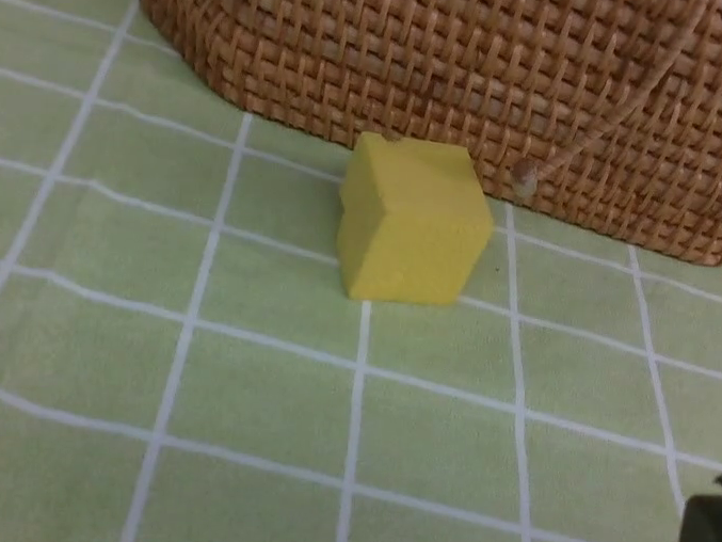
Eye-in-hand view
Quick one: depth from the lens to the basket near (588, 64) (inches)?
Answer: 11.0 inches
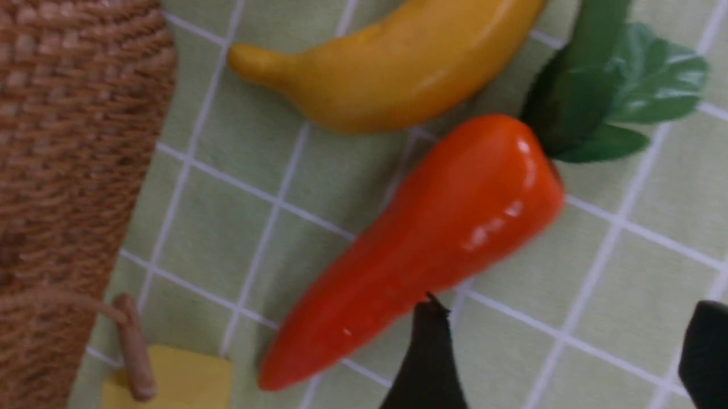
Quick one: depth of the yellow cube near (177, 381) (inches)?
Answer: 7.5 inches
